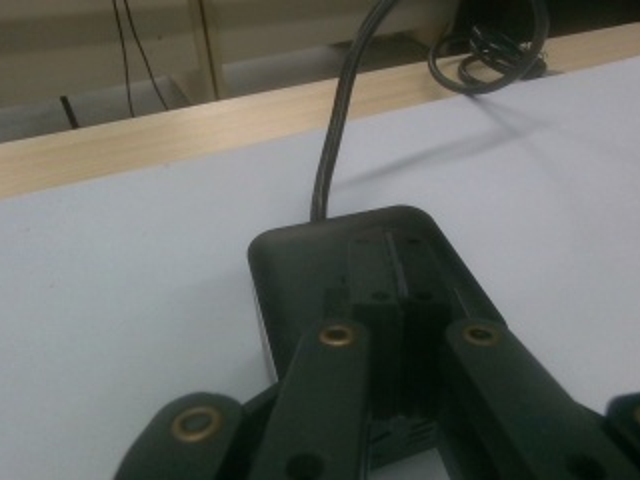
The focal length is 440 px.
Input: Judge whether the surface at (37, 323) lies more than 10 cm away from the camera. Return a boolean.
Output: true
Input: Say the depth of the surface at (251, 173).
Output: 24.9 cm
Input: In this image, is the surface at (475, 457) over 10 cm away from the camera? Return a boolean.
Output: false
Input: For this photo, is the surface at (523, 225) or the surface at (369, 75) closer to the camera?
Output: the surface at (523, 225)
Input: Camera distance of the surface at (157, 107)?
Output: 134.0 cm
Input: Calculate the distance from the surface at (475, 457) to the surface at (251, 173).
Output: 20.8 cm
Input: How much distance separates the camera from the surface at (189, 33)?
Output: 122.9 cm
